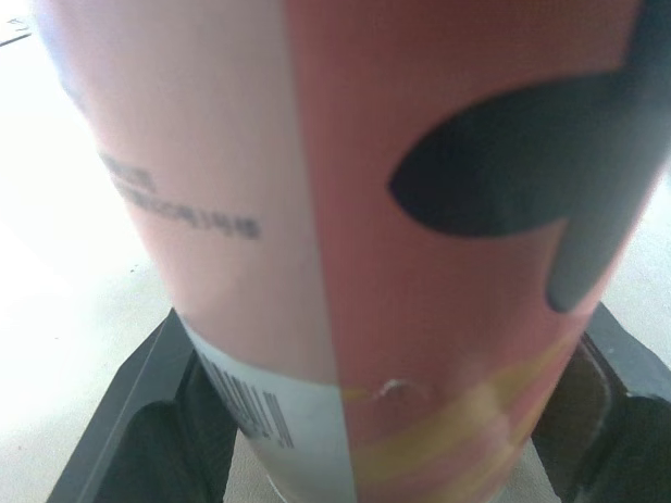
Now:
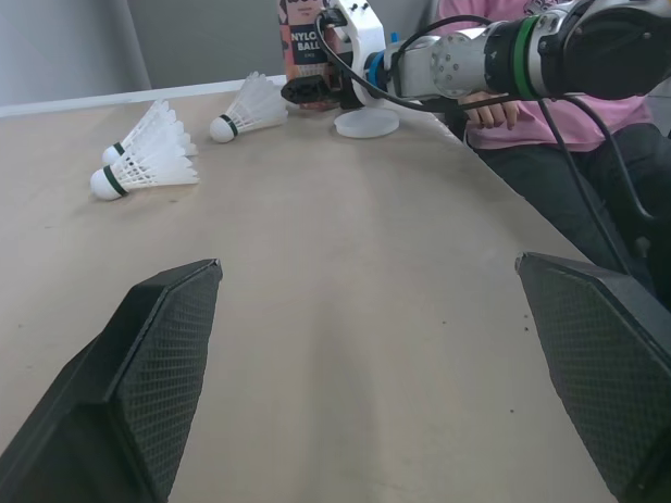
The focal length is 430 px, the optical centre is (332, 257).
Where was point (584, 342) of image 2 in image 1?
on the gripper
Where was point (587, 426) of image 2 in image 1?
on the gripper
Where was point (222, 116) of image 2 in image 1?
out of view
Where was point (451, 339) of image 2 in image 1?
out of view
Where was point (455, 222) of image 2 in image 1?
out of view
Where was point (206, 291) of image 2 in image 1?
on the gripper
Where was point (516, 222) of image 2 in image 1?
out of view
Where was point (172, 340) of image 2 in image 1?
on the gripper
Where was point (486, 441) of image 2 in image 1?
out of view
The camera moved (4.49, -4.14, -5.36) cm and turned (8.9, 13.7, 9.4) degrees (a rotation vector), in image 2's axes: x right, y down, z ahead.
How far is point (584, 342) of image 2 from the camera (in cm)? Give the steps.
In image 1: it moves with the camera, so can't triangulate
Depth ~ 7.4 cm
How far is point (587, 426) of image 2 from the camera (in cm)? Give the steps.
In image 1: it moves with the camera, so can't triangulate
Depth ~ 7.5 cm
